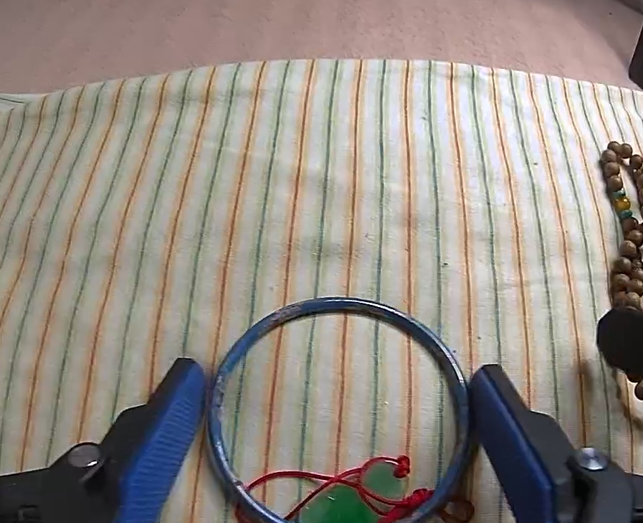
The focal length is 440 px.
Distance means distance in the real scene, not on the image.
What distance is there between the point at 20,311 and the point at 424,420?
0.127m

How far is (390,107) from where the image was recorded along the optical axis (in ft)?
0.517

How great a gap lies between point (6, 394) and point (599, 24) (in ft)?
1.157

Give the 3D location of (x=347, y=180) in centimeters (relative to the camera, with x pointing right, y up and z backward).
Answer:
(0.8, 2.6, -14.2)

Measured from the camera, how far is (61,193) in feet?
0.443

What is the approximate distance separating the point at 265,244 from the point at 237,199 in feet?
0.060

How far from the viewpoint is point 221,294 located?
12.5cm

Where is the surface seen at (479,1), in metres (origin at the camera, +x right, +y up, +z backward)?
(0.088, 0.145, -0.204)

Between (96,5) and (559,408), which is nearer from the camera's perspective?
(559,408)

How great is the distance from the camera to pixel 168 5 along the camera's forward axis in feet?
0.621

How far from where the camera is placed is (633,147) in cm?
15.8

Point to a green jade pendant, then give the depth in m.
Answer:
(335, 510), 0.101 m

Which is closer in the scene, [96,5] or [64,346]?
[64,346]

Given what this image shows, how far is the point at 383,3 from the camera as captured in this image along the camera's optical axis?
195 mm

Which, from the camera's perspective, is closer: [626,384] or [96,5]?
[626,384]

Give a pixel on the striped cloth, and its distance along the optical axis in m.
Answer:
[116,246], 0.129 m

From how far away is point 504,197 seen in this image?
0.142 metres

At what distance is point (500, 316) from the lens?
0.125 meters

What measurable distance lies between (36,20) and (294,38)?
6.21 inches

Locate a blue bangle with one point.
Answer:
[339, 425]
